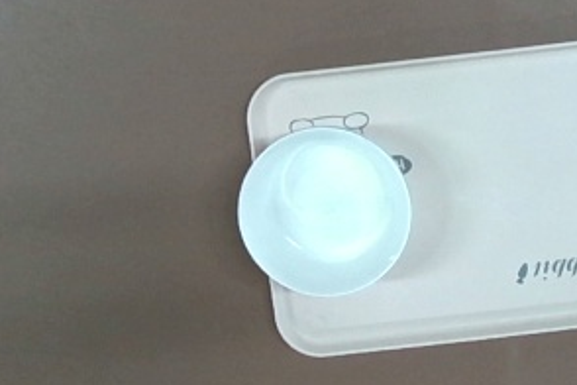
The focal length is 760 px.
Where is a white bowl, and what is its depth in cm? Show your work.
Location: (322, 203)
Endpoints: (238, 212), (411, 212)
Apparent span = 411 − 238 = 173 px
Physical span ≈ 12.0 cm
Distance = focal length × physical span / apparent span = 760 × 12.0 / 173 = 52.7 cm
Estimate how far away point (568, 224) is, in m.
0.58
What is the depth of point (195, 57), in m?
0.56
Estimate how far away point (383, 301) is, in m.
0.59
